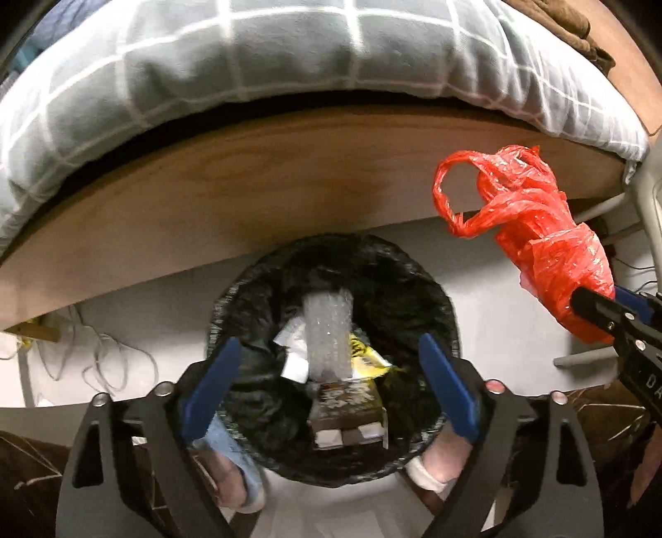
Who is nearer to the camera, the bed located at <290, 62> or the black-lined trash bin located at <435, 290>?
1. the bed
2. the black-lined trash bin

1

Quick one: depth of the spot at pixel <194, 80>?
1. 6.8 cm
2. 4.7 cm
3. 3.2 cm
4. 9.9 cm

1

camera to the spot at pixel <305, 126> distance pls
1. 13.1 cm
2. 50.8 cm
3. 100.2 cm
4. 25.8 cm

1

